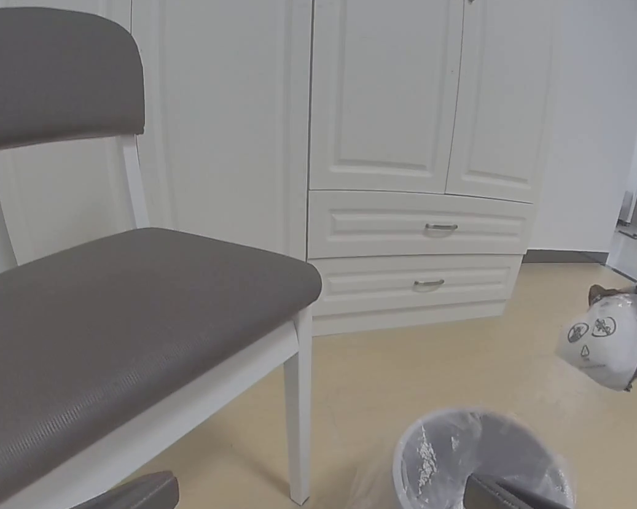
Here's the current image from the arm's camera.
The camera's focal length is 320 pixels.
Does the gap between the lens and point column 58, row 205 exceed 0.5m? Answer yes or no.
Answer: Yes
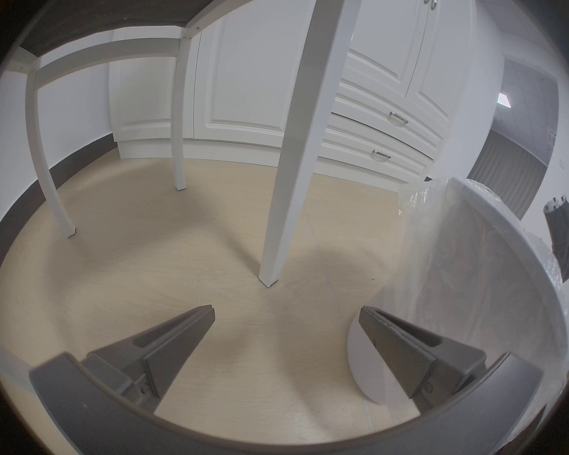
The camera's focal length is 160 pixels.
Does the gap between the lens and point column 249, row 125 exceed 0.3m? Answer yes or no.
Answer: Yes
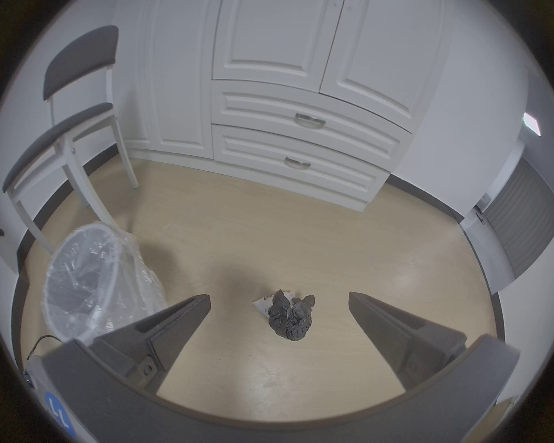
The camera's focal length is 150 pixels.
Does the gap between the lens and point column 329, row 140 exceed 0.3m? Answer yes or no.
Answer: Yes
